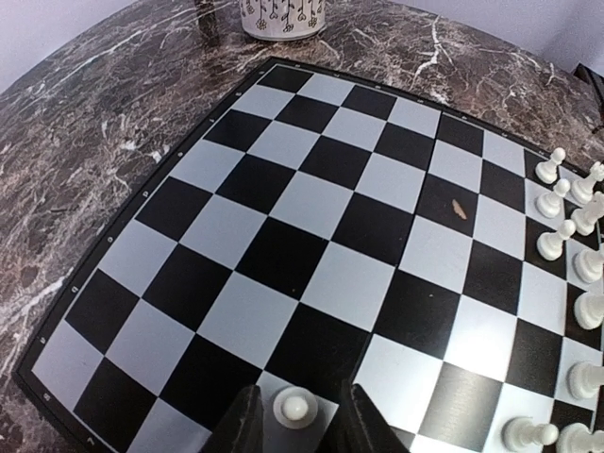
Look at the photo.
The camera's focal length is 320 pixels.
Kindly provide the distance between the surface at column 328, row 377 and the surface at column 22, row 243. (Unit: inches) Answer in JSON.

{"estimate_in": 8.2}

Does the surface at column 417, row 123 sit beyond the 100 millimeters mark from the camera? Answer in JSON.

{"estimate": true}

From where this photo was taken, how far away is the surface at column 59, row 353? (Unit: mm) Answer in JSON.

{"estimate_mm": 115}

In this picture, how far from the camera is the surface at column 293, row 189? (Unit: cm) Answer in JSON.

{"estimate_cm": 16.1}

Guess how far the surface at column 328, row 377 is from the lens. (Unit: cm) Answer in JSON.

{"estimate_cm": 11.3}

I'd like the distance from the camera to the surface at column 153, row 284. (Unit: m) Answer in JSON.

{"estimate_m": 0.134}

